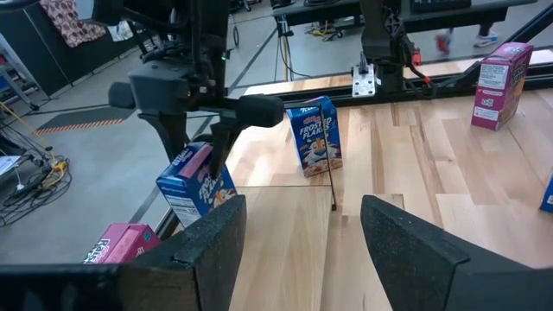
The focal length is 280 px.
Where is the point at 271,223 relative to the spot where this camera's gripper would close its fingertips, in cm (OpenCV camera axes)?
(-2.0, 6.8, 26.5)

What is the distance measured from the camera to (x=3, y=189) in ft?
8.06

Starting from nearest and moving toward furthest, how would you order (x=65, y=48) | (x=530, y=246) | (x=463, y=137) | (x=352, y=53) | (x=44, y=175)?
1. (x=530, y=246)
2. (x=463, y=137)
3. (x=44, y=175)
4. (x=352, y=53)
5. (x=65, y=48)

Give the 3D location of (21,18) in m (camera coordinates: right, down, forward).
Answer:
(-3.830, -2.075, 4.129)

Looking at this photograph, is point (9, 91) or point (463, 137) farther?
point (9, 91)

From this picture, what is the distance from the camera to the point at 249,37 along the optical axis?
4.86 metres

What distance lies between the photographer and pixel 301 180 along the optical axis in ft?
1.61

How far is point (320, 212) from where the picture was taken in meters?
0.37

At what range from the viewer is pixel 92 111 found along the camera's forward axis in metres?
3.75

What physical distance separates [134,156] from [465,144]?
8.643ft

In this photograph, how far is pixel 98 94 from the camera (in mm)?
4246

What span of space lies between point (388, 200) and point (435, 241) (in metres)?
0.37

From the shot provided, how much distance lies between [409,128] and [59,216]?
2505 millimetres

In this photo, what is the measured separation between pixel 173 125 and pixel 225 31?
118mm

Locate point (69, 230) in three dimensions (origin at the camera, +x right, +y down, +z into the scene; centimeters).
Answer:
(-145.9, 50.2, 192.9)

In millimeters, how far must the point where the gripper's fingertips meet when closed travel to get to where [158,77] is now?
184

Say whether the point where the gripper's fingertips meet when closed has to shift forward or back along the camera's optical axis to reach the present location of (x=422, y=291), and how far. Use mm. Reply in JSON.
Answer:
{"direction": "back", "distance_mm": 41}

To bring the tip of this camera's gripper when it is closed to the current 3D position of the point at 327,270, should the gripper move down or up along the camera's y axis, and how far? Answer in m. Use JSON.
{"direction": "down", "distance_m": 0.123}

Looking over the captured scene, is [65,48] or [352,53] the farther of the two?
[65,48]

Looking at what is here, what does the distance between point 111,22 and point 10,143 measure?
3.75 meters

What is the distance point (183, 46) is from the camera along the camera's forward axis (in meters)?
0.27

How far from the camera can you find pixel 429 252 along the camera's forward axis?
6.6 cm

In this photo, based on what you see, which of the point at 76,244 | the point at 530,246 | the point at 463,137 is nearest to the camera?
the point at 530,246

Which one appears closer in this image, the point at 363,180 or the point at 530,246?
the point at 530,246

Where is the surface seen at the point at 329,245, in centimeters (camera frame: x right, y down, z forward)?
(6.9, 11.9, 37.9)

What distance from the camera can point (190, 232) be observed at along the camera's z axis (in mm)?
73

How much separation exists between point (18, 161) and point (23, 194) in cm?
40.1
